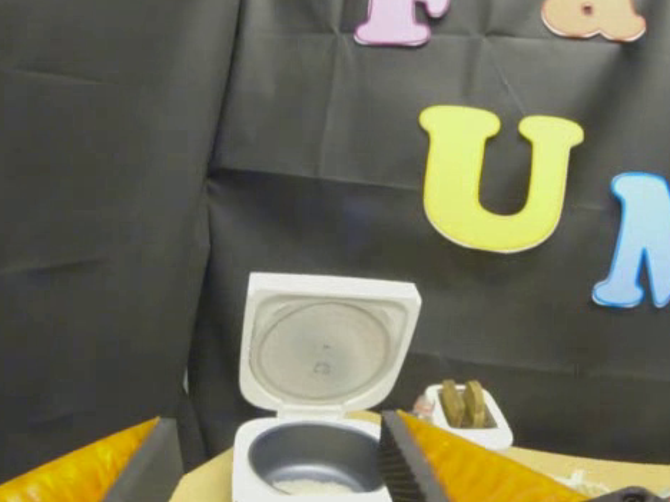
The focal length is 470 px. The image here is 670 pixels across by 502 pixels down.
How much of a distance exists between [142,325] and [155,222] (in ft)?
0.934

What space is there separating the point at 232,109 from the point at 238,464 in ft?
3.365

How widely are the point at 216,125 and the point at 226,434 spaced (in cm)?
101.6

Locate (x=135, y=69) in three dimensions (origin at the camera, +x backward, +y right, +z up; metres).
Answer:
(-0.883, -0.445, 0.465)

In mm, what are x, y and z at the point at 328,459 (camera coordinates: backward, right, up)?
(-724, -1, -416)

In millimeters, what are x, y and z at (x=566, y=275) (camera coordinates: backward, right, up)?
(-932, 520, -70)

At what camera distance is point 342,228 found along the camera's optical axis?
3.626 ft

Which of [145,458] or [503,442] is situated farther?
[503,442]

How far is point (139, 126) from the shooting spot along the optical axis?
92.9 cm

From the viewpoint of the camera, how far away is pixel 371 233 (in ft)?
3.556

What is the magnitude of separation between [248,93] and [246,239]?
466mm

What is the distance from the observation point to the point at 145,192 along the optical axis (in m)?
0.973

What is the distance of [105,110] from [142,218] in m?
0.294

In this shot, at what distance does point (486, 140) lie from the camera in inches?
38.76

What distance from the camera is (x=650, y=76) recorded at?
0.803 meters

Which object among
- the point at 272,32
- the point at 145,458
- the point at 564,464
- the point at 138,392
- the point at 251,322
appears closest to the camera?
the point at 145,458

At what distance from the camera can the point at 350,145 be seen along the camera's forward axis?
1.097 m

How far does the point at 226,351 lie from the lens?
1193 millimetres

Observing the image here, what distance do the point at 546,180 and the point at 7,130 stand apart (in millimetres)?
1094

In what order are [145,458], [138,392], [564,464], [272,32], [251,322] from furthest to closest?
[272,32], [138,392], [564,464], [251,322], [145,458]

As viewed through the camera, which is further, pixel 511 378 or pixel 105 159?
pixel 511 378

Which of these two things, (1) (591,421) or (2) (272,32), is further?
(2) (272,32)

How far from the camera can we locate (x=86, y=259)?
0.840m
